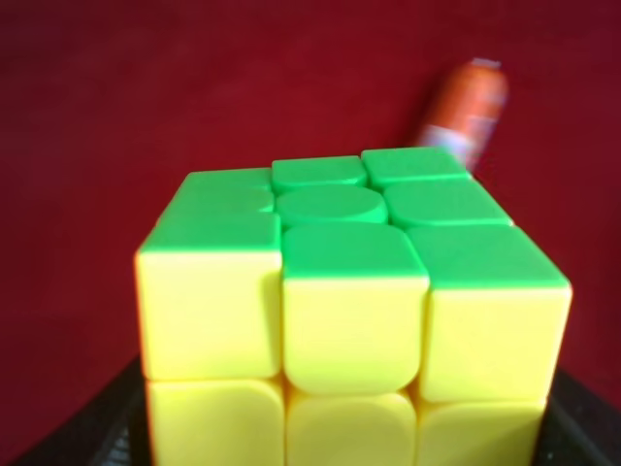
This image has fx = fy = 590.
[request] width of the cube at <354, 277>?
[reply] Around 16 millimetres, I'd say.
